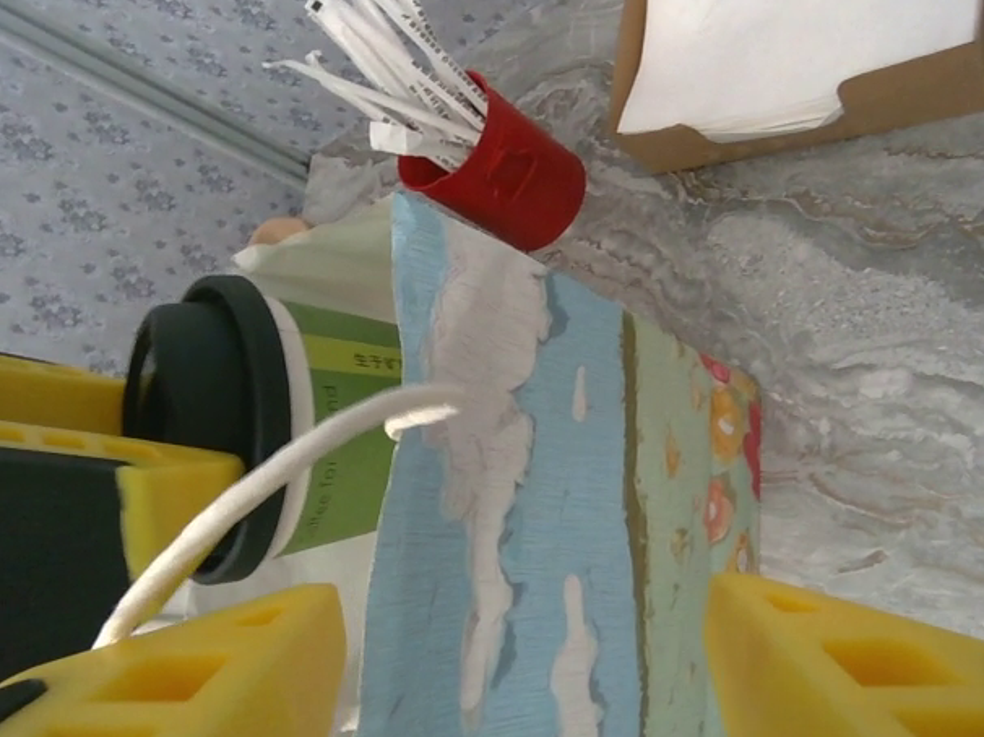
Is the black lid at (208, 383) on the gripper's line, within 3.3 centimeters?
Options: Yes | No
No

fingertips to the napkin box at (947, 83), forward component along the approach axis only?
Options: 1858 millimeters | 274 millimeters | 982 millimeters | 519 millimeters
274 millimeters

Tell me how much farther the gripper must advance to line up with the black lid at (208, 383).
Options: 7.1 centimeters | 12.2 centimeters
7.1 centimeters

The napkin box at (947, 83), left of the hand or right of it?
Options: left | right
right

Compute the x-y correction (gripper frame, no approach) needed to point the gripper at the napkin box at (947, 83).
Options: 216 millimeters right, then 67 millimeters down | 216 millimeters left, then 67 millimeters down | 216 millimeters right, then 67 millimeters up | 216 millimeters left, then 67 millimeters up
216 millimeters right, then 67 millimeters up

